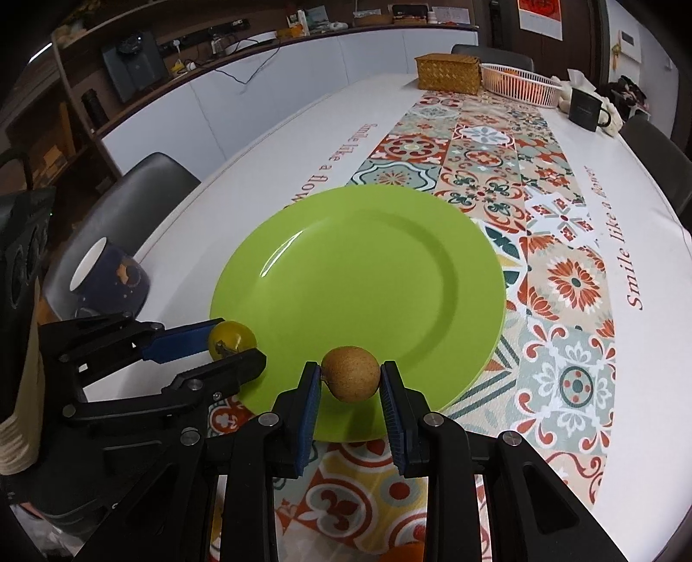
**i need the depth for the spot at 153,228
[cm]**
Maybe 36.5 centimetres.

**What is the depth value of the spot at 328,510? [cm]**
The depth is 11.8 centimetres.

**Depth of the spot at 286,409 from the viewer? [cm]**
Roughly 8.6 centimetres.

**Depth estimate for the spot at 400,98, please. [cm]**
47.3 centimetres.

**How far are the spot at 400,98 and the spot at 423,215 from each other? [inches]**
Estimated: 18.4 inches.

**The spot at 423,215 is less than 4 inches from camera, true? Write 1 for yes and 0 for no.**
0

